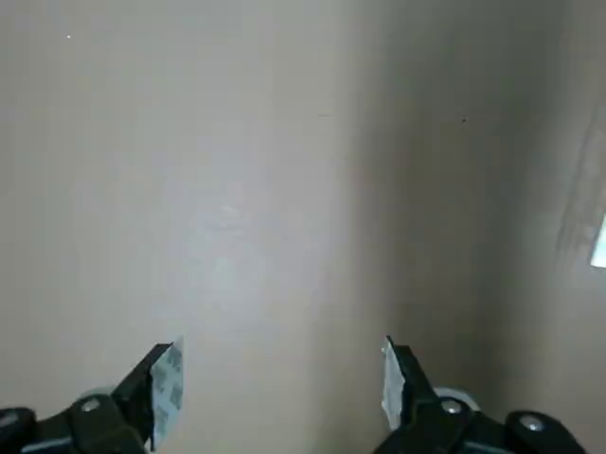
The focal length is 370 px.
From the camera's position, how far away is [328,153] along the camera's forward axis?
0.518 metres

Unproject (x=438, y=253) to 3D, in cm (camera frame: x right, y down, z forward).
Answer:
(19.8, 3.2, 54.2)

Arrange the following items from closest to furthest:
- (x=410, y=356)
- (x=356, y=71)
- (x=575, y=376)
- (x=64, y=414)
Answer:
(x=64, y=414)
(x=410, y=356)
(x=356, y=71)
(x=575, y=376)

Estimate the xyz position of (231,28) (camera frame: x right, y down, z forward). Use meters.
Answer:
(-0.098, -0.272, 0.488)

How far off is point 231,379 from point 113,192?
34.4 centimetres

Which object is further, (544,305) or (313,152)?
(544,305)

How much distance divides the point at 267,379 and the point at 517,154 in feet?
1.657

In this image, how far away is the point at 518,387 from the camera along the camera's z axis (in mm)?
582

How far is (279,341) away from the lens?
0.577 m

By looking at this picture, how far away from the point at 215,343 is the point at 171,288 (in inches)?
4.36

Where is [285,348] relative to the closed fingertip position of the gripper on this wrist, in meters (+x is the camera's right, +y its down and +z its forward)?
(-0.022, 0.133, 0.423)

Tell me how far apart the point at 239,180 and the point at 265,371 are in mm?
306

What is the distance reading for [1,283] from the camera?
0.568 metres

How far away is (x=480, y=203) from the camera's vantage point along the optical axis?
52.6 centimetres

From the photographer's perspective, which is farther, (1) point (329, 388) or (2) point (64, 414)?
(1) point (329, 388)

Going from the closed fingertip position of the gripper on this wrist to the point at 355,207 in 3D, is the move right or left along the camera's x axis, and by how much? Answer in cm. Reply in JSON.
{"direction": "right", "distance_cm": 8.2}

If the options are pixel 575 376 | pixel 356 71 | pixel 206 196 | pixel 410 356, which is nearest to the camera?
pixel 410 356

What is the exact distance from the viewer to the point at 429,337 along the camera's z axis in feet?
1.866

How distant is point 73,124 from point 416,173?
0.491 m

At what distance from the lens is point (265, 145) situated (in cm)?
51.7

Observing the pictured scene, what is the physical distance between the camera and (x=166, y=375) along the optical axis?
12.9 centimetres

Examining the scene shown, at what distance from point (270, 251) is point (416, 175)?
0.237 metres

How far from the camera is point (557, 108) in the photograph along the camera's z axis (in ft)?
1.630

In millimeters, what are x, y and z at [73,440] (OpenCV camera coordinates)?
(-54, 48, 85)

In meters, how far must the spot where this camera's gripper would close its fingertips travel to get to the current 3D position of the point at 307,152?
0.397

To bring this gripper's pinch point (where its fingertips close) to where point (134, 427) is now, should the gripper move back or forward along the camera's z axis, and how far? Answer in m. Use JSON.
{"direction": "back", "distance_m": 0.046}

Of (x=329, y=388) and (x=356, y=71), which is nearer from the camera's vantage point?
(x=356, y=71)
